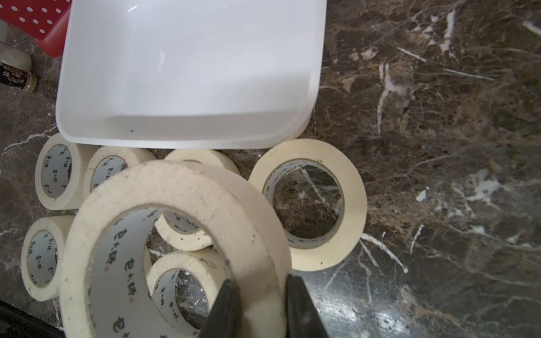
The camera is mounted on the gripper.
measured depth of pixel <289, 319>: 3 inches
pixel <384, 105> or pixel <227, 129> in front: pixel <384, 105>
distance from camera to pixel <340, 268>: 9 inches
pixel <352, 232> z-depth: 7 inches
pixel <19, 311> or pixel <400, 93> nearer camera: pixel <400, 93>
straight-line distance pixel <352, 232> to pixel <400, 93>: 6 inches
